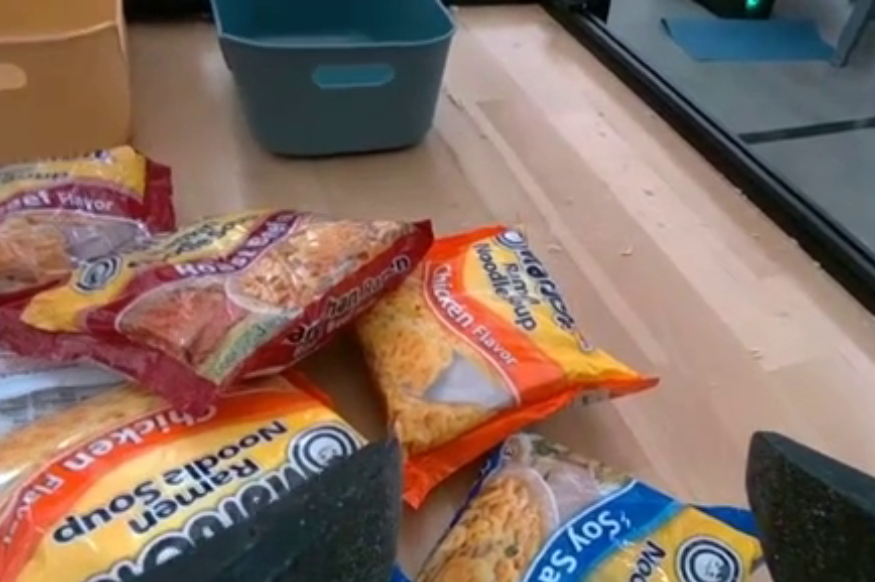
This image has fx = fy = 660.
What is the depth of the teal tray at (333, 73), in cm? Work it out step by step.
Physical span ≈ 12.2 cm
Edges: (234, 78), (440, 78)
Span in pixels = 440 − 234 = 206 px
Depth = focal length × physical span ÷ span in pixels = 660 × 12.2 ÷ 206 = 39.1 cm
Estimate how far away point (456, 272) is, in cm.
29.8
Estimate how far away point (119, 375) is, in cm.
24.2
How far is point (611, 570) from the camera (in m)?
0.21
